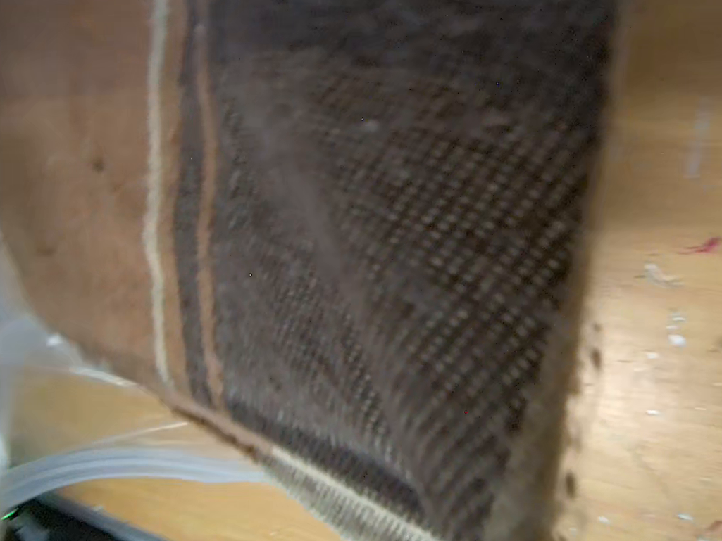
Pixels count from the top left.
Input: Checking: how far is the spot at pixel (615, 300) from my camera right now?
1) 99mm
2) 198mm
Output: 2
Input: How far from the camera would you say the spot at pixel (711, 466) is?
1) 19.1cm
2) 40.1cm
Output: 1
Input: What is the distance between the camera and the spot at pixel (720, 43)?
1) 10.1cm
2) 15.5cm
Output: 2
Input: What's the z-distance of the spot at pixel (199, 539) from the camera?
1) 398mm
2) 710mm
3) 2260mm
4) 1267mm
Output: 1
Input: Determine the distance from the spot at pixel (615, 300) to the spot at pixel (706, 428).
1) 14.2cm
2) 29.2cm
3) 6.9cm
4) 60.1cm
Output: 3
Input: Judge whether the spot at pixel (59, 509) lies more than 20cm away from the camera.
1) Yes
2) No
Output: 1
